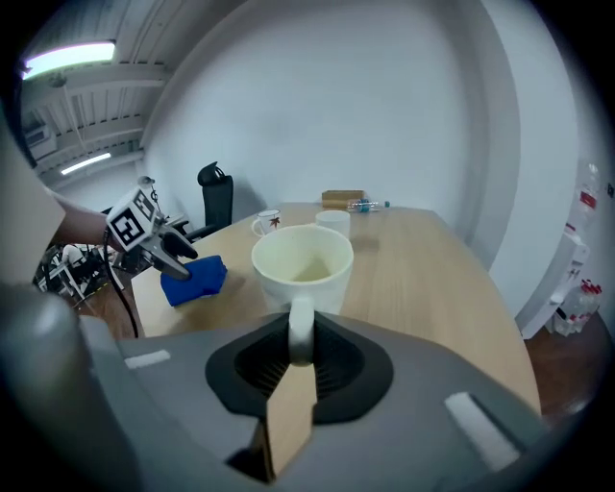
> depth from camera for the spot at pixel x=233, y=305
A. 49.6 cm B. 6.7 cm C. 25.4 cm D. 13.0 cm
C
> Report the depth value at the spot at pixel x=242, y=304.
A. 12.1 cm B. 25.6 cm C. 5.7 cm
B
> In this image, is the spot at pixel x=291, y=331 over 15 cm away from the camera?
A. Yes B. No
B
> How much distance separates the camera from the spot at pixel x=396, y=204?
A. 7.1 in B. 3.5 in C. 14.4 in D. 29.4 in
D
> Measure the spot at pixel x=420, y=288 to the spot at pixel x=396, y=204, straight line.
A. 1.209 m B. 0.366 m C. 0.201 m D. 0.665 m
D
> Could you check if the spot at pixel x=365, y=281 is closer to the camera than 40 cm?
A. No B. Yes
B
